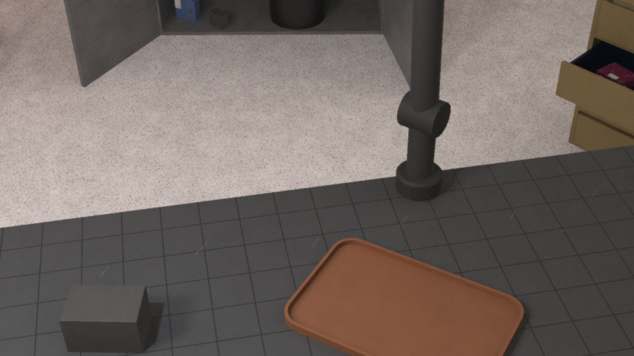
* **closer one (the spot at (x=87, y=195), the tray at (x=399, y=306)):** the tray at (x=399, y=306)
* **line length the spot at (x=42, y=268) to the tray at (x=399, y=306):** 0.52 m
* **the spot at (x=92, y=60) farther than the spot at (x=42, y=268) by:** 1.54 m
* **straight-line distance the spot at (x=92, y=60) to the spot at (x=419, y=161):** 1.74 m
